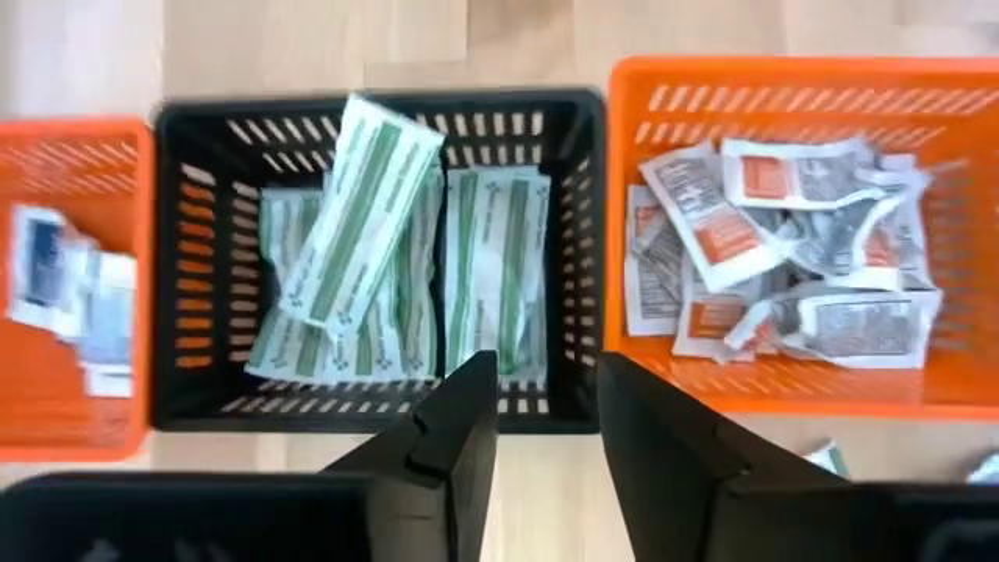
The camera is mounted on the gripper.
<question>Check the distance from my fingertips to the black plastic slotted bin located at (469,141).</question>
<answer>approximately 11.0 centimeters</answer>
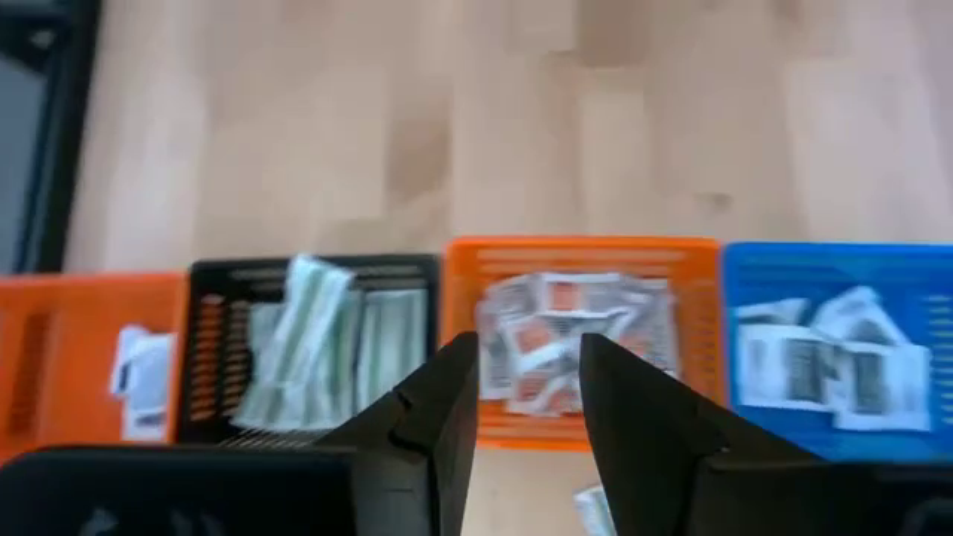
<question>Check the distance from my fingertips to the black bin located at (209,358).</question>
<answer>approximately 24.8 centimeters</answer>
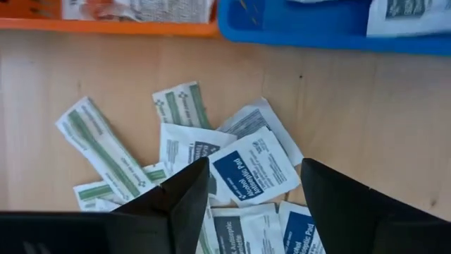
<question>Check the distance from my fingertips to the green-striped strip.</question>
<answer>approximately 12.8 centimeters</answer>
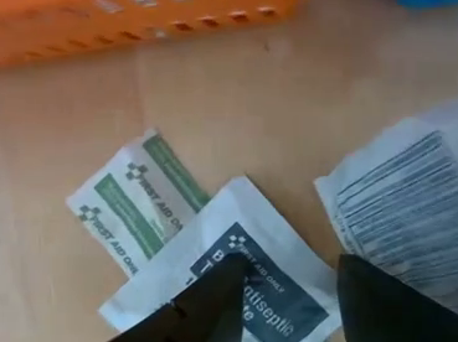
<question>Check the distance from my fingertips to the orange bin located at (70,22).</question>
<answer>approximately 7.8 centimeters</answer>
